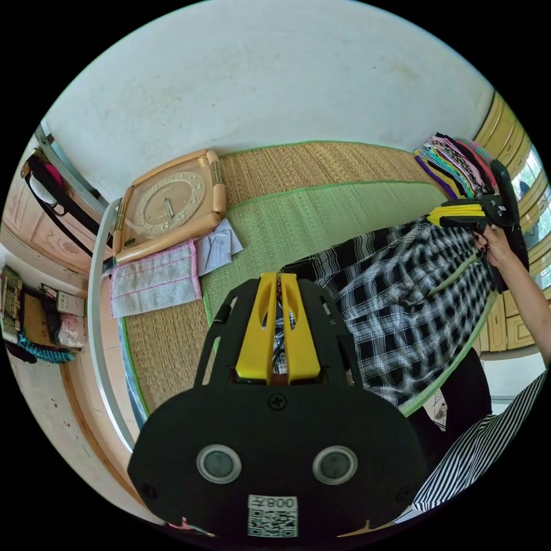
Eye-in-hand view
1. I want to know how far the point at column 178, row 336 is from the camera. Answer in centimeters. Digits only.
28.8
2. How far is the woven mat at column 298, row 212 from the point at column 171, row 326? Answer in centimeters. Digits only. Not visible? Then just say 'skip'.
39.3
